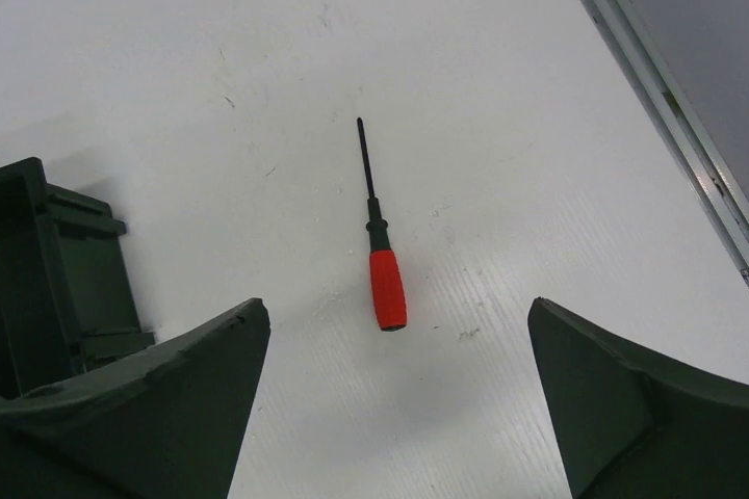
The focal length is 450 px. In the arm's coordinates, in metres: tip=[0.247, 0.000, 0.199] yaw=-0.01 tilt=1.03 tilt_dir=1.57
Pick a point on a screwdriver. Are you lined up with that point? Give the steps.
Screwdriver: pixel (388, 295)
Spot straight below the gripper: (408, 314)
Error right in the image ≈ -0.014 m
Error up in the image ≈ 0.012 m
Image right, in the arm's axes = (cos(yaw), sin(yaw)) = (cos(-0.01), sin(-0.01)) = (1.000, -0.010)
Image up, in the arm's axes = (-sin(yaw), cos(yaw)) = (0.010, 1.000)
Move = error right × image right + error up × image up = -0.014 × (1.000, -0.010) + 0.012 × (0.010, 1.000) = (-0.014, 0.012) m
New position = tip + move = (0.247, 0.000) + (-0.014, 0.012) = (0.233, 0.012) m
Distance to move = √((-0.014)² + 0.012²) = 0.018 m
Lined up (within 0.02 m)? 0.018 < 0.02, so yes
